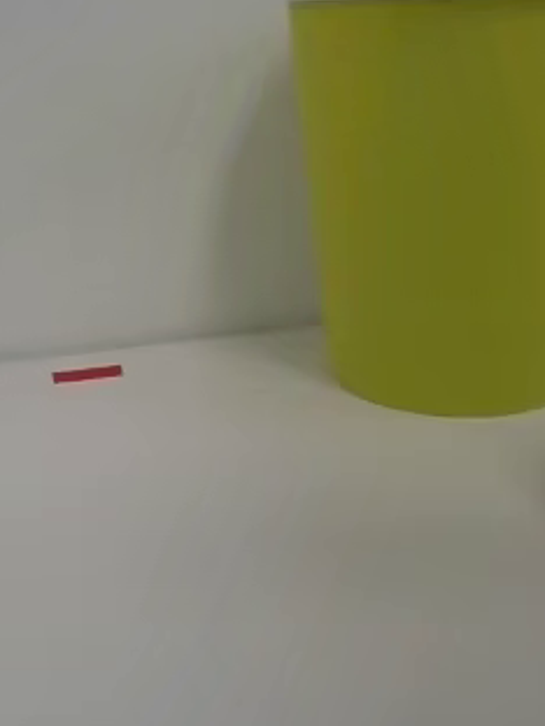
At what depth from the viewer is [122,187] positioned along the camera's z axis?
60.4 centimetres

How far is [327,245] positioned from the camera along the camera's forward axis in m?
0.536

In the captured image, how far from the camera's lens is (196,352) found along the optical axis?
63.2 cm

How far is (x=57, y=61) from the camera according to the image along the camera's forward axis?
1.849ft

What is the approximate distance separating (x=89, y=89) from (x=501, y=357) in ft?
0.998

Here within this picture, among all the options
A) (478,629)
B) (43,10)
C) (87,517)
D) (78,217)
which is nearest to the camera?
(478,629)

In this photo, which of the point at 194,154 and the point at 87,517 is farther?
the point at 194,154

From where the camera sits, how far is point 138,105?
0.586 metres

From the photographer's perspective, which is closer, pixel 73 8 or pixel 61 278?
pixel 73 8

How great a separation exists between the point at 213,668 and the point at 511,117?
293mm

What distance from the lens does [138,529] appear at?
0.422 meters

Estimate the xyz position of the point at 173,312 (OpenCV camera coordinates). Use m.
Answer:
(-0.071, -0.036, 0.646)

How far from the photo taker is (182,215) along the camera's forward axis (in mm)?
621

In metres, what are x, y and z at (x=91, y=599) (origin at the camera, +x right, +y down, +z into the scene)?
(-0.074, 0.096, 0.372)

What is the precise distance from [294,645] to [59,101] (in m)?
0.385

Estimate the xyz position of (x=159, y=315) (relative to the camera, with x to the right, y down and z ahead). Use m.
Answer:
(-0.080, -0.034, 0.644)

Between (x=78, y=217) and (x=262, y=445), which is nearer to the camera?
(x=262, y=445)

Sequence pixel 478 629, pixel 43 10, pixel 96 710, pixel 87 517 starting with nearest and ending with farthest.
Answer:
pixel 96 710
pixel 478 629
pixel 87 517
pixel 43 10

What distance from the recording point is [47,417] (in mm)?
538

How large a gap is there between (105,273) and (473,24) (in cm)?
30.2

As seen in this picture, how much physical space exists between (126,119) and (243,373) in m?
0.182

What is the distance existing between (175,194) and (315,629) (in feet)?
1.147

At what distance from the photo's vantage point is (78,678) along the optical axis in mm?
326
